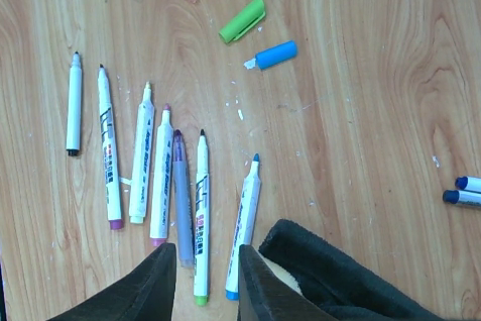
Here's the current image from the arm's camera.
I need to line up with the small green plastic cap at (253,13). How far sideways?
Right by 3.0 centimetres.
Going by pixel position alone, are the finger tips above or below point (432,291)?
Above.
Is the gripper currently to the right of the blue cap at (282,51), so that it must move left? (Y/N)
N.
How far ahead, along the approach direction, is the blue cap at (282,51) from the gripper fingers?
20.1 centimetres.
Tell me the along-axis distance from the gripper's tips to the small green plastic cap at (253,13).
22.5 centimetres.
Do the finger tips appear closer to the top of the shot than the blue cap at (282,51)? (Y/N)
N.
